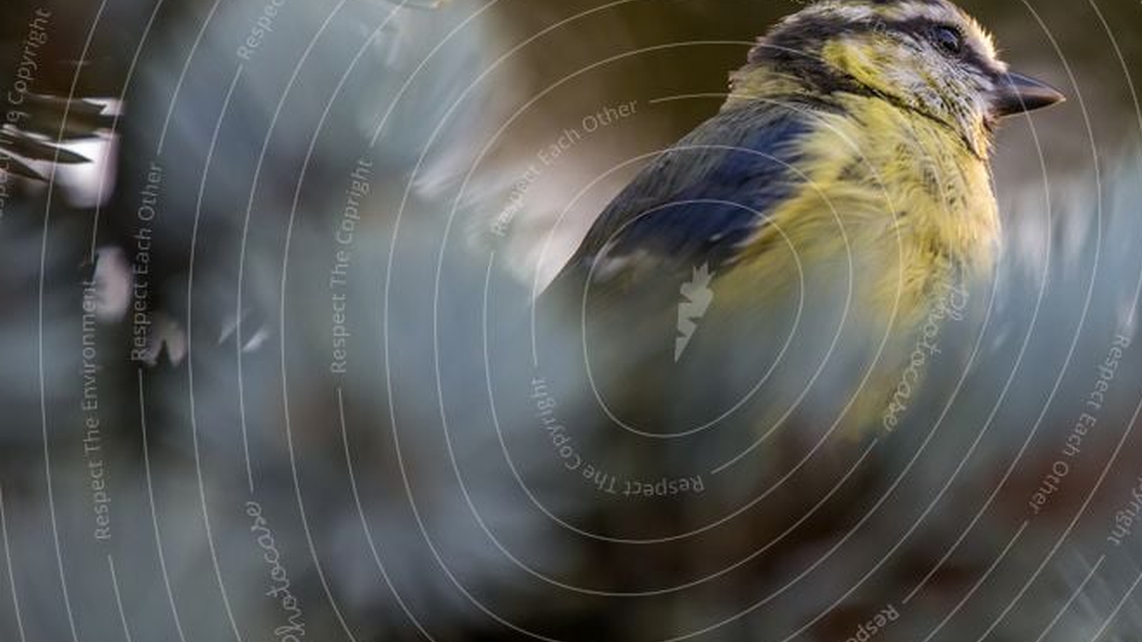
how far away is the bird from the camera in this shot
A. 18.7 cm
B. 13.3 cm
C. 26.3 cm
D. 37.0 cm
A. 18.7 cm
